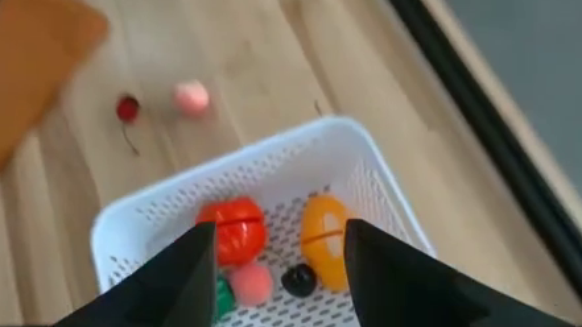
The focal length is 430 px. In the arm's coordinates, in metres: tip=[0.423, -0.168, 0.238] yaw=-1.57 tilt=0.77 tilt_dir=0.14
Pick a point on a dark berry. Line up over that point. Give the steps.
Dark berry: at (300, 278)
Spot straight below the gripper: (302, 310)
Offset right in the image ≈ 0.000 m
Offset up in the image ≈ 0.022 m
Image right, in the arm's axes = (cos(yaw), sin(yaw)) = (cos(-1.57), sin(-1.57)) = (0.001, -1.000)
Image up, in the arm's axes = (-sin(yaw), cos(yaw)) = (1.000, 0.001)
Move = offset right * image right + offset up * image up = 0.000 * (0.001, -1.000) + 0.022 * (1.000, 0.001) = (0.022, 0.000) m
Target = tip + move = (0.423, -0.168) + (0.022, 0.000) = (0.445, -0.168) m
Distance to move = sqrt(0.022^2 + 0.000^2) = 0.022 m
Lined up before the move (within 0.02 m)? 0.022 >= 0.02, so no
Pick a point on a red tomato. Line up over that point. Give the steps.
Red tomato: at (234, 228)
Spot straight below the gripper: (302, 310)
Offset right in the image ≈ -0.045 m
Offset up in the image ≈ 0.052 m
Image right, in the arm's axes = (cos(yaw), sin(yaw)) = (cos(-1.57), sin(-1.57)) = (0.001, -1.000)
Image up, in the arm's axes = (-sin(yaw), cos(yaw)) = (1.000, 0.001)
Move = offset right * image right + offset up * image up = -0.045 * (0.001, -1.000) + 0.052 * (1.000, 0.001) = (0.052, 0.045) m
Target = tip + move = (0.423, -0.168) + (0.052, 0.045) = (0.475, -0.123) m
Distance to move = sqrt(0.052^2 + 0.045^2) = 0.069 m
Lined up before the move (within 0.02 m)? 0.069 >= 0.02, so no
